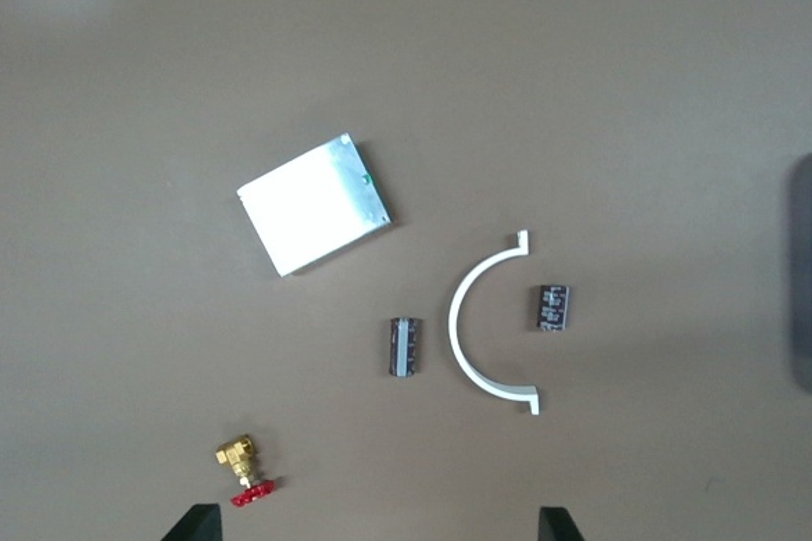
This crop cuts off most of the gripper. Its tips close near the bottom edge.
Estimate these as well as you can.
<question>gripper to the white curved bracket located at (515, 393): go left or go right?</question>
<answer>I'd say right.</answer>
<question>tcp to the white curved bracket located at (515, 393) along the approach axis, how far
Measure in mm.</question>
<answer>It's 424 mm.</answer>
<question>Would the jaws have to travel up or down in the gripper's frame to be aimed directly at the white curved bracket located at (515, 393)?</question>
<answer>You'd move down.</answer>
